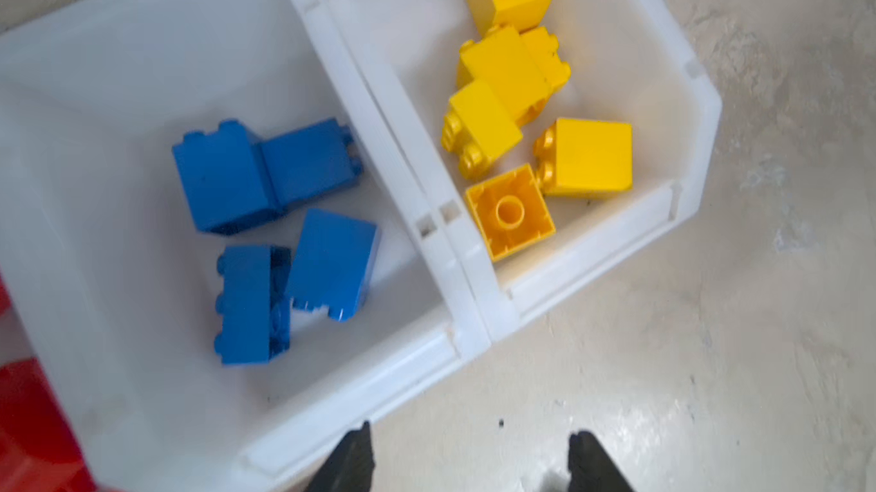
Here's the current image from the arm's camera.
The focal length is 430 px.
When the blue lego at (336, 249) is pulled away from the yellow lego at (508, 209), which side of the blue lego at (336, 249) goes first, left or right? -> Left
Which way, right or left, should the view swing so the shot moves off the yellow lego at (508, 209) and onto the blue lego at (336, 249)? -> Left
